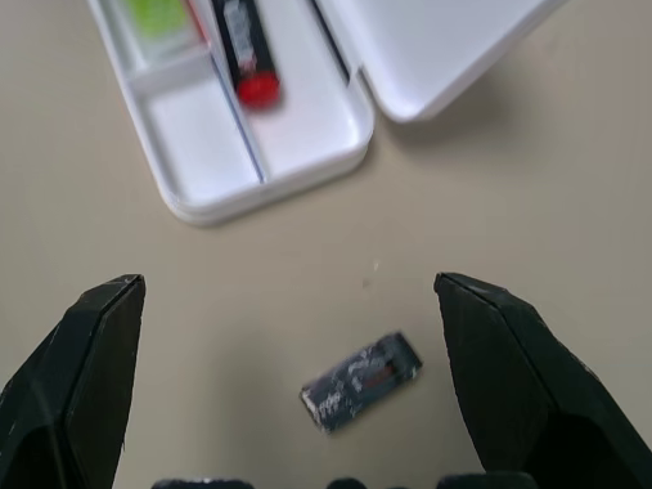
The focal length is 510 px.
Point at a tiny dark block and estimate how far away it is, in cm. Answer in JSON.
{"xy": [362, 381], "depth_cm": 17.7}
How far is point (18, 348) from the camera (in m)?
0.19
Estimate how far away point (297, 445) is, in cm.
18.3
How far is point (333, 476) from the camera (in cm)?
18.1
